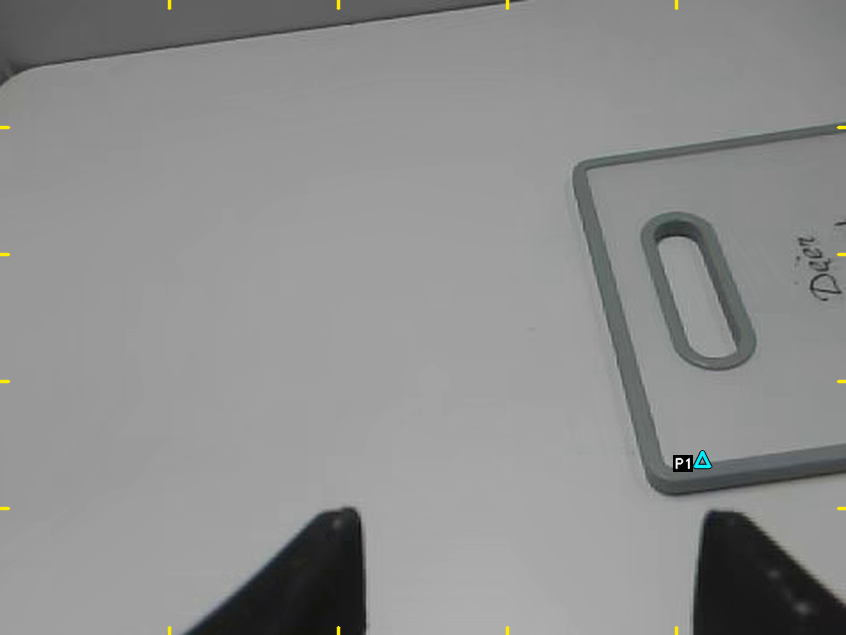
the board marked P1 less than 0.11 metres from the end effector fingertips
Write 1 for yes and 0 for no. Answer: 0
